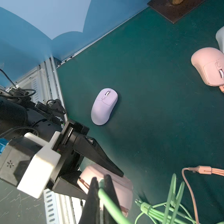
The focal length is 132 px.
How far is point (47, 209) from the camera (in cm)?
38.0
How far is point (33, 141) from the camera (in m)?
0.138
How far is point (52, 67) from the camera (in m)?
0.578
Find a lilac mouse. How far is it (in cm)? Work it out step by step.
Pixel: (104, 106)
Edge pixels: (95, 123), (112, 89)
Span in pixels = sqrt((112 - 95)**2 + (123 - 89)**2) = 38 px
Actual span ~ 11.2 cm
Depth = focal length * actual span / span in pixels = 132 * 11.2 / 38 = 38.9 cm
